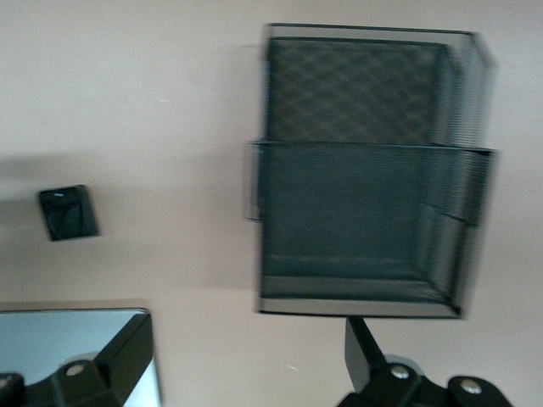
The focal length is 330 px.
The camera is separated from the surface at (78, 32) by 17.8 inches.
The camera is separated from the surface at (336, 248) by 20.2 inches.
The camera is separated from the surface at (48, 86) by 18.5 inches.
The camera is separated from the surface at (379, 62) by 17.8 inches.
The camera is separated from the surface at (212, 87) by 18.4 inches.
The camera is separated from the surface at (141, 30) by 17.7 inches.
